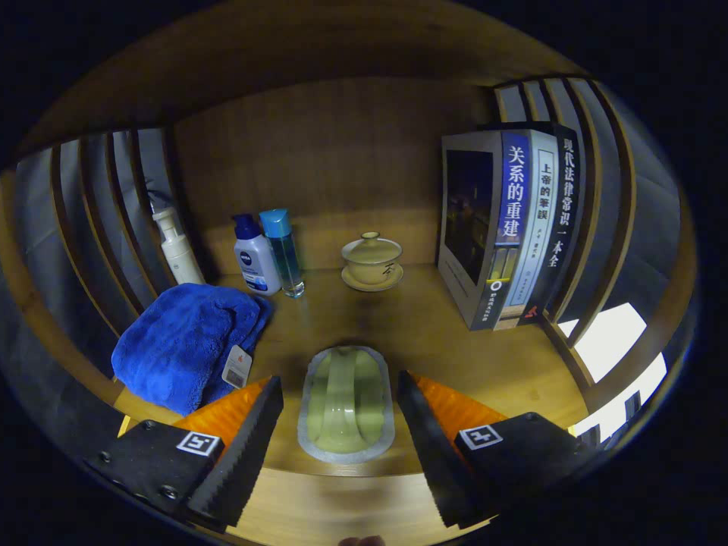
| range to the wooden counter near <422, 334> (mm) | 283 |
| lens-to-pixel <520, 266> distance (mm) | 222 |
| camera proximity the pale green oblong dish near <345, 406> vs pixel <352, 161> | pale green oblong dish near <345, 406> |
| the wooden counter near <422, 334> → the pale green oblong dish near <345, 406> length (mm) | 162 |
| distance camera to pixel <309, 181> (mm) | 354 |
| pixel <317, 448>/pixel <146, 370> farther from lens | pixel <146, 370> |
